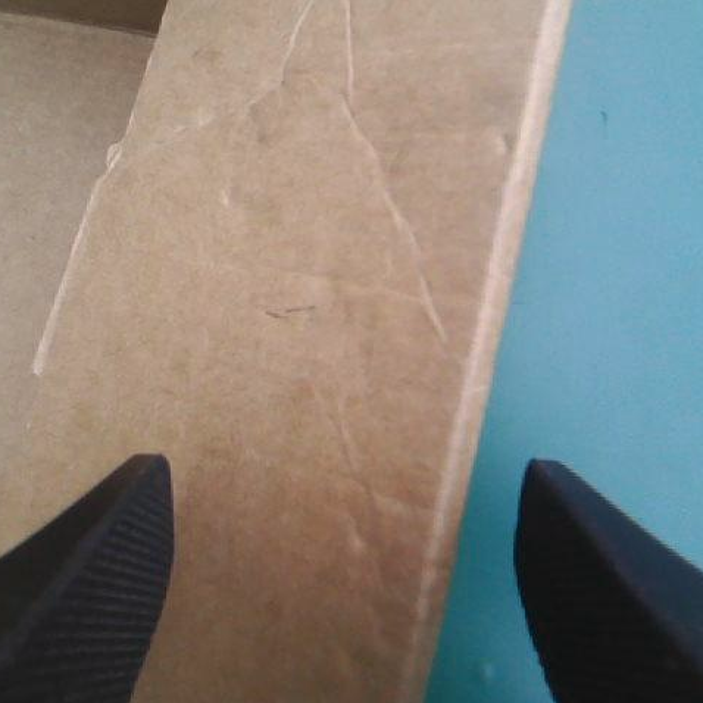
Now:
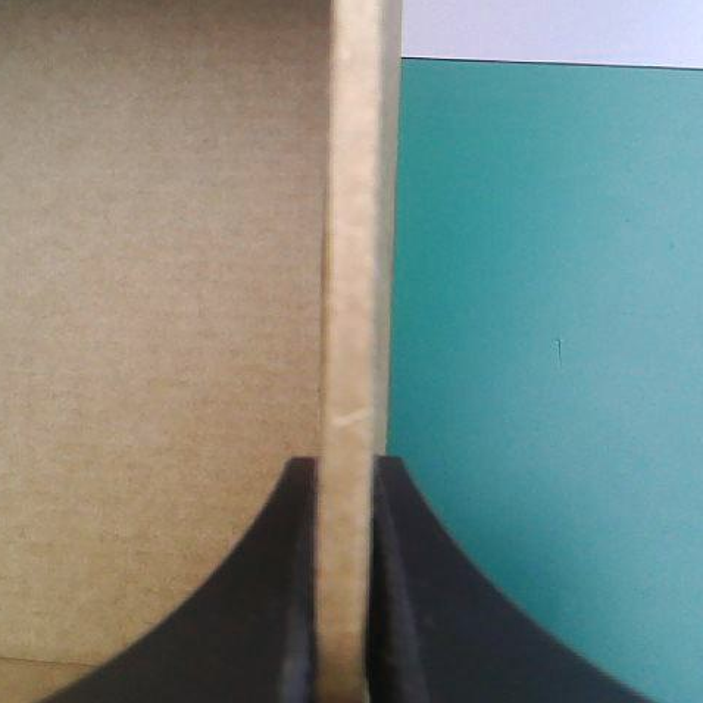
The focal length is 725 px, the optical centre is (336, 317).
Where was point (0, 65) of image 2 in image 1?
out of view
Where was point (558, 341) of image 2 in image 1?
[589, 111]
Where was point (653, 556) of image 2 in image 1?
out of view
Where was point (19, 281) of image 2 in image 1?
out of view
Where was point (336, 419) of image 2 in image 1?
moved
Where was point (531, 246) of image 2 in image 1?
out of view
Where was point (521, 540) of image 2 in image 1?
[510, 476]
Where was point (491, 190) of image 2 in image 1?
out of view
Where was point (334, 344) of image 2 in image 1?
moved
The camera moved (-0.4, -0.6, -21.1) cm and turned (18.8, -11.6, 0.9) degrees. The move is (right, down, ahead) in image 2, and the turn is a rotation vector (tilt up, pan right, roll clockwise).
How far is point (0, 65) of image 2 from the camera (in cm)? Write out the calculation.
Match in image 1: out of view, so can't triangulate
Depth ≈ 19.5 cm
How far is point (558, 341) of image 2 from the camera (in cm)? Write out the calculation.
Match in image 1: (589, 111)
Lens distortion: small
Without the rotation = (589, 111) rotated by (-18.8, 11.6, -0.9) degrees = (753, 342)
Parallax in x = 753 - 558 = 195 px
Pixels from centre = 753 - 336 = 417 px
Depth = (focal length * move right - pixels from centre * move ahead) / parallax = (725 * (-0.4) - 417 * (-21.1)) / 195 = (-290 - (-8798.7)) / 195 = 8508.7 / 195 = 43.6 cm
